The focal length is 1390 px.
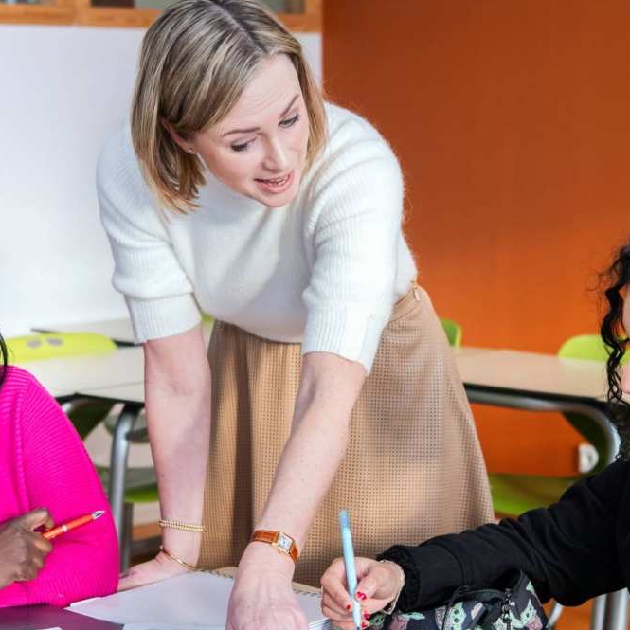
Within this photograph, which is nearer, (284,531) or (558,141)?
(284,531)

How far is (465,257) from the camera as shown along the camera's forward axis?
5.21 metres

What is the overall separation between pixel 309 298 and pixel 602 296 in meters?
0.35

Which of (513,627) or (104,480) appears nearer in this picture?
(513,627)

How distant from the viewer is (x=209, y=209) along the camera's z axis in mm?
1844

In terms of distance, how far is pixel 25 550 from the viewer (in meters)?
1.78

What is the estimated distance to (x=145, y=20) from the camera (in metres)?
4.98

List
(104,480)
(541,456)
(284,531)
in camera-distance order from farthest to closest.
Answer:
1. (541,456)
2. (104,480)
3. (284,531)

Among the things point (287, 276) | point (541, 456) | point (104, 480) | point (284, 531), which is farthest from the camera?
point (541, 456)

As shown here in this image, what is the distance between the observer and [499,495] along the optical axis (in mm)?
3617

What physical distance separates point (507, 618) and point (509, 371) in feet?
7.50

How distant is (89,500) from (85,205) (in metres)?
3.05

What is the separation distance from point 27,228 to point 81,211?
0.74 feet

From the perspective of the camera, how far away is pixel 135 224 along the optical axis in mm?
1869

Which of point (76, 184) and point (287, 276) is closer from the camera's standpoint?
point (287, 276)

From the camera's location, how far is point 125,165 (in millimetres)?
1849

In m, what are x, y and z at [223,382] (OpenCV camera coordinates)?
(-0.14, 0.10, 2.05)

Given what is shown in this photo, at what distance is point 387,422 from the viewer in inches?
77.4

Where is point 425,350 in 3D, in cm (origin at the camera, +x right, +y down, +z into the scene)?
(16, 5, 199)

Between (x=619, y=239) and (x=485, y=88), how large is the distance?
0.77 meters

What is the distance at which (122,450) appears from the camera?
3632 millimetres

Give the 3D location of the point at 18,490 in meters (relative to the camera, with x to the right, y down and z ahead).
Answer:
(-0.42, 0.25, 1.94)

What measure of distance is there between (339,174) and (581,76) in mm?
3276
